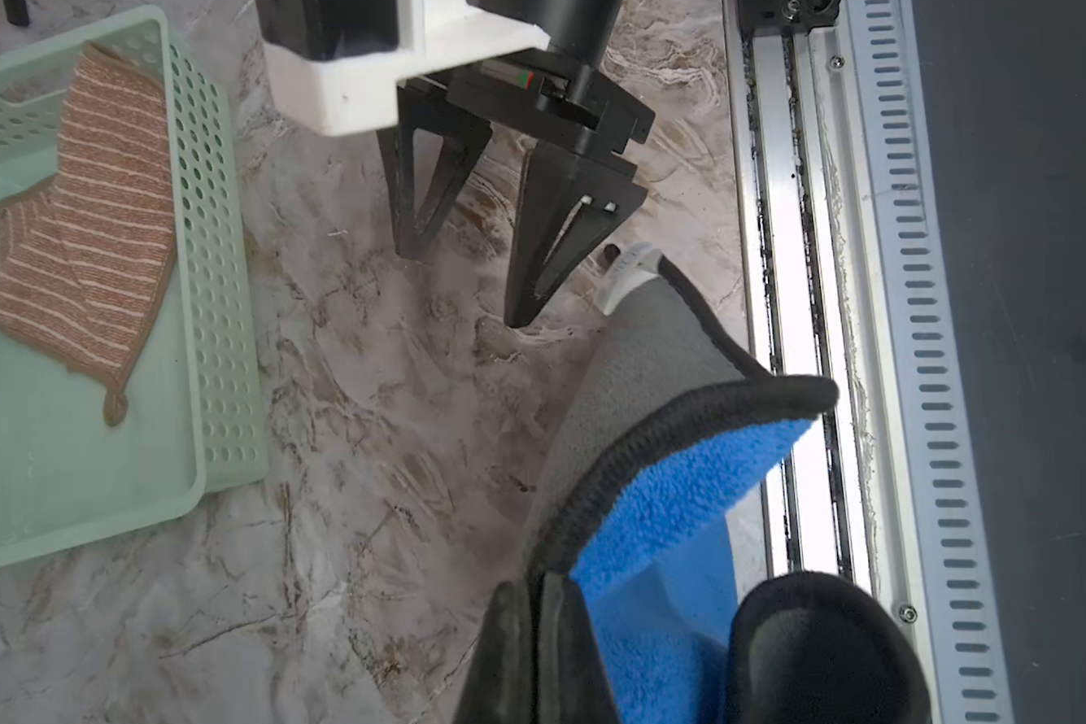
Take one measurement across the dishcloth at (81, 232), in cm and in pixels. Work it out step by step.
True size ≈ 21.8 cm
Endpoints: (44, 351), (135, 67)
Apparent size = √((135 - 44)² + (351 - 67)²) = 298 px
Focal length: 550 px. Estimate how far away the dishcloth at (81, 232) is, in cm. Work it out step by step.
Depth = focal length × true size / apparent size = 550 × 21.8 / 298 = 40.2 cm
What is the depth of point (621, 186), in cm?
21.9
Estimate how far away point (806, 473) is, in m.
0.35
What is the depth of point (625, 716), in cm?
14.6
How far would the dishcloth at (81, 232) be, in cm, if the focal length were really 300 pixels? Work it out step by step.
Depth = focal length × true size / apparent size = 300 × 21.8 / 298 = 21.9 cm
